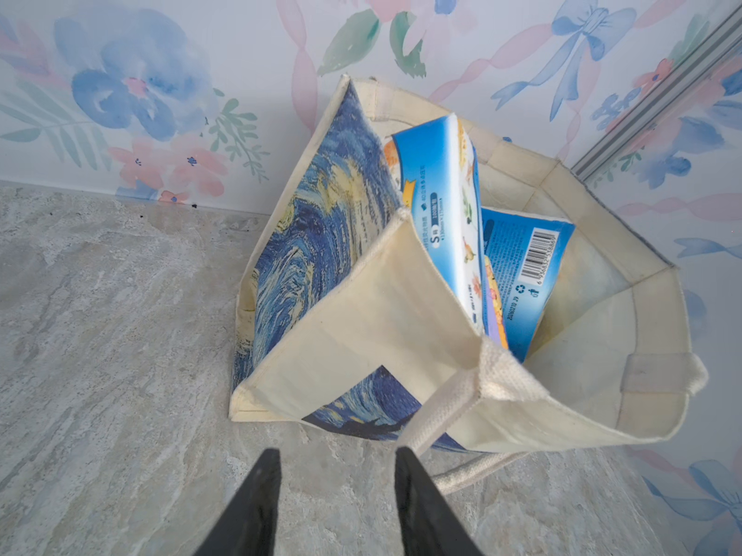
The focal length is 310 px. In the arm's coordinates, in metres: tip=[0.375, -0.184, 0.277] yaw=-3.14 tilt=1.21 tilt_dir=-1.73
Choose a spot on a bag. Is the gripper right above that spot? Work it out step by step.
Bag: at (359, 340)
Where the gripper would land: (226, 531)
Offset right in the picture ≈ 0.033 m
Offset up in the picture ≈ 0.072 m
Picture right, in the arm's axes = (cos(yaw), sin(yaw)) = (cos(-3.14), sin(-3.14)) = (-1.000, -0.002)
Picture up, in the arm's axes = (-sin(yaw), cos(yaw)) = (0.002, -1.000)
Move = offset right × picture right + offset up × picture up = 0.033 × (-1.000, -0.002) + 0.072 × (0.002, -1.000) = (-0.033, -0.072) m
Target = tip + move = (0.375, -0.184) + (-0.033, -0.072) = (0.342, -0.256) m
Length of the move = √((-0.033)² + (-0.072)²) = 0.079 m
Lined up (within 0.02 m)? 0.079 ≥ 0.02, so no
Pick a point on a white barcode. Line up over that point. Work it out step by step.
White barcode: at (535, 265)
Where the gripper would land: (226, 531)
Offset right in the picture ≈ 0.208 m
Offset up in the picture ≈ 0.176 m
Picture right, in the arm's axes = (cos(yaw), sin(yaw)) = (cos(-3.14), sin(-3.14)) = (-1.000, -0.002)
Picture up, in the arm's axes = (-sin(yaw), cos(yaw)) = (0.002, -1.000)
Move = offset right × picture right + offset up × picture up = 0.208 × (-1.000, -0.002) + 0.176 × (0.002, -1.000) = (-0.208, -0.176) m
Target = tip + move = (0.375, -0.184) + (-0.208, -0.176) = (0.167, -0.360) m
Length of the move = √((-0.208)² + (-0.176)²) = 0.272 m
Lined up to begin with (within 0.02 m)? 0.272 ≥ 0.02, so no
